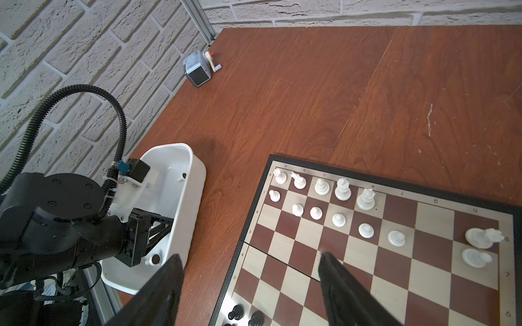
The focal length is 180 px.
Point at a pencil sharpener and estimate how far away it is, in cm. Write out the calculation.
Pixel: (198, 63)
Opposite edges: (186, 76), (212, 58)
Size in pixels = sqrt((212 - 186)**2 + (76 - 58)**2) = 32 px
True size ~ 9.6 cm
Distance = focal length * true size / size in pixels = 180 * 9.6 / 32 = 54.0 cm
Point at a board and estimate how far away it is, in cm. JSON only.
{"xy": [417, 277], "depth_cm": 19.6}
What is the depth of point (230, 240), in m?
0.32
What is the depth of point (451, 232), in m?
0.20
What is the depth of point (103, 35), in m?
0.49
